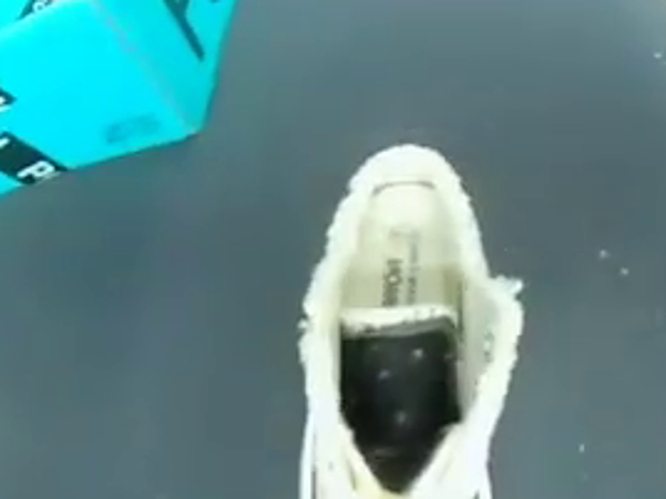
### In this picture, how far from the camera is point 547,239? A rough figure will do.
30 cm

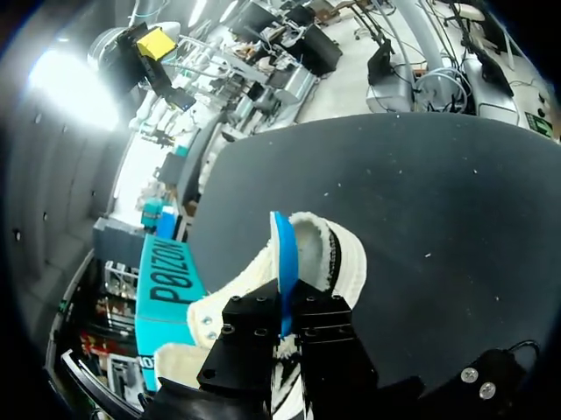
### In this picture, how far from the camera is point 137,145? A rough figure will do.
334 cm

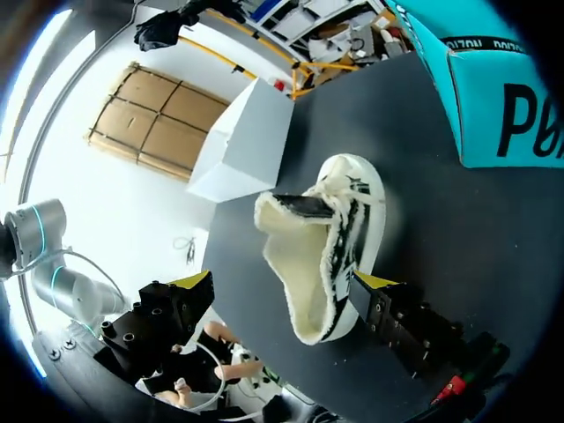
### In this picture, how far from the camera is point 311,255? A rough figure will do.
23 cm

